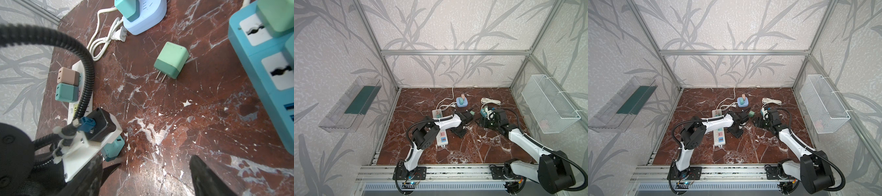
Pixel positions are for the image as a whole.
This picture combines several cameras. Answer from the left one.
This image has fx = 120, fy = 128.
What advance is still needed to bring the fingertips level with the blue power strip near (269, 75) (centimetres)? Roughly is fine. Along the gripper's pointing direction, the blue power strip near (269, 75) lies ahead of the fingertips by 5 centimetres.
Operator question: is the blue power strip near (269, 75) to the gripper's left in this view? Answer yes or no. no
